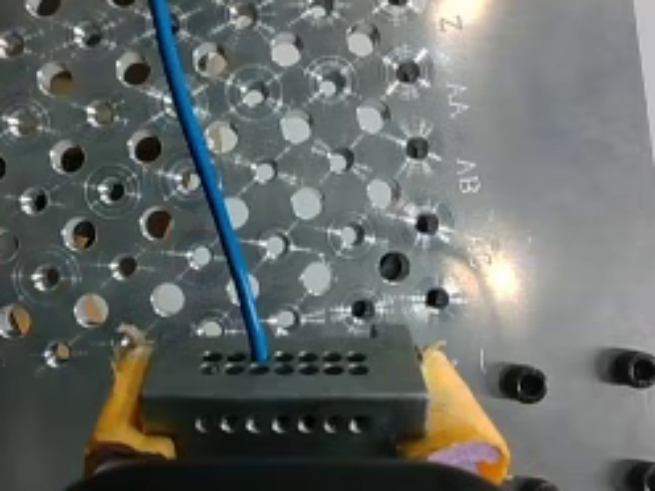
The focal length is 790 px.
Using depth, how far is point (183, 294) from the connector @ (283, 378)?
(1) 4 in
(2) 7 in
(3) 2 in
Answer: 1
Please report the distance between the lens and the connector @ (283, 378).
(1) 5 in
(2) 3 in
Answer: 1
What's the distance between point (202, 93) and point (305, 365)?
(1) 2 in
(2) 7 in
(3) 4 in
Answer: 3
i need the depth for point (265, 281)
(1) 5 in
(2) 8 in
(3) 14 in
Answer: 2
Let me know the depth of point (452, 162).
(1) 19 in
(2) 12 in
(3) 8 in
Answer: 3
